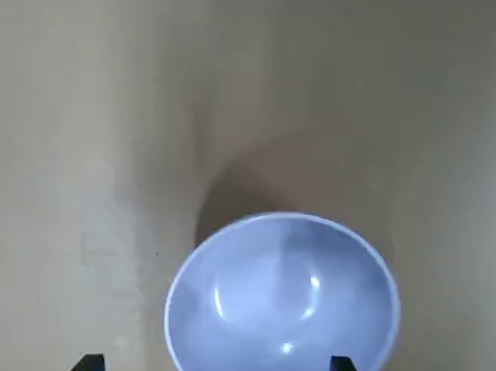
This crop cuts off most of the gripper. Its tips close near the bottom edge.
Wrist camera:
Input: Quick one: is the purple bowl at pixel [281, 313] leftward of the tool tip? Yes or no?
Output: no
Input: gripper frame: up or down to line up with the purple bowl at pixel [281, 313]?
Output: It's down in the gripper's frame.
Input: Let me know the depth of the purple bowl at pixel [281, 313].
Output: The depth is 279 mm.
